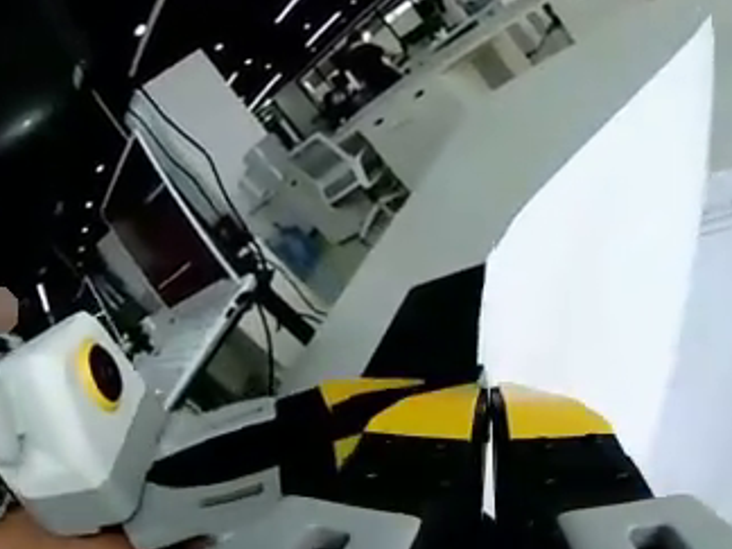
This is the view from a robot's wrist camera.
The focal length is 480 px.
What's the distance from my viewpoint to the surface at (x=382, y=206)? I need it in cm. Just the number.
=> 344.5
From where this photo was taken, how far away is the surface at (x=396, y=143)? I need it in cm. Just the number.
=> 283.8
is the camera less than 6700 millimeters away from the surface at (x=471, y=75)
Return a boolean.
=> True
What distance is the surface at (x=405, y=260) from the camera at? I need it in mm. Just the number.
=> 666
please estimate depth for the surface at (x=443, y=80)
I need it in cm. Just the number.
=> 251.8
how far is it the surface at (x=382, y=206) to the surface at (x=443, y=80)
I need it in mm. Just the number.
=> 1148
